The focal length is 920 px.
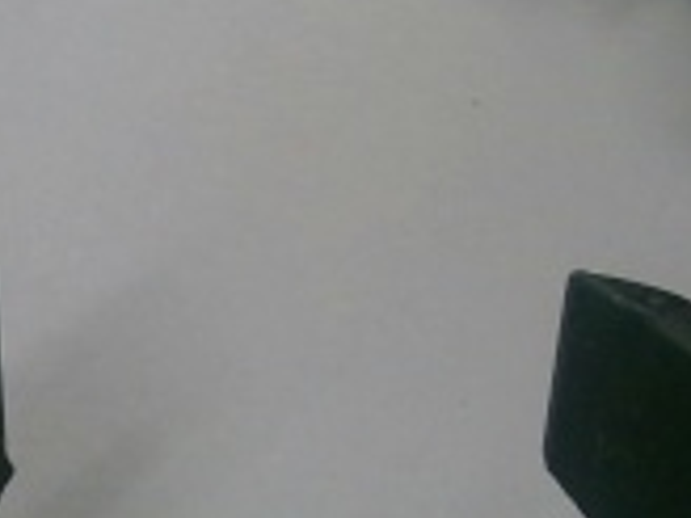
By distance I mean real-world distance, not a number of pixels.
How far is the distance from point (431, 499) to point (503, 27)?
0.16 meters

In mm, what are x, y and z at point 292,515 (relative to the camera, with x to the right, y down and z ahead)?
(-10, 47, 164)

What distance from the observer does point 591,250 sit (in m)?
0.25

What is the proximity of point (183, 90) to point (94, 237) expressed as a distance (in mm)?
51

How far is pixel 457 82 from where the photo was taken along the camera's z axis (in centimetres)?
26.5

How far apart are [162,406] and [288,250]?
0.05 m

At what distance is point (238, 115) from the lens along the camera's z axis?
21.6 centimetres

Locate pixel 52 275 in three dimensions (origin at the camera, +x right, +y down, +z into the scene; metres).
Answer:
(-0.056, 0.003, 0.167)

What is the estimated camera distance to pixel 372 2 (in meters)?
0.27

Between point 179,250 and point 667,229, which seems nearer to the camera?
point 179,250

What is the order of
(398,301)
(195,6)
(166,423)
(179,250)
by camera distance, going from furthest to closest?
(195,6) > (398,301) > (179,250) > (166,423)

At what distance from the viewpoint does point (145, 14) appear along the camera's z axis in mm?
220

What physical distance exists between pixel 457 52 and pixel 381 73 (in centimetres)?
3.3

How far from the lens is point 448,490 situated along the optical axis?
0.18 meters

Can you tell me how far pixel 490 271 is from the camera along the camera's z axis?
228 mm

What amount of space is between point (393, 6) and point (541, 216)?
7.5 cm

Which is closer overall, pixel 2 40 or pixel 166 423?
pixel 166 423

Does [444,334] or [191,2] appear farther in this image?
[191,2]

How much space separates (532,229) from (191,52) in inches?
3.81

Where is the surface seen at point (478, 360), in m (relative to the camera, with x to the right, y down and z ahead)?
(0.028, 0.023, 0.209)

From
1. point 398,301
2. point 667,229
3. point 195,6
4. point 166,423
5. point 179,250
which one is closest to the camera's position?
point 166,423

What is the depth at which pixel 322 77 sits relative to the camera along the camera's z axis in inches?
9.40

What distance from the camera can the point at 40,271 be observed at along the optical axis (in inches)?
6.54
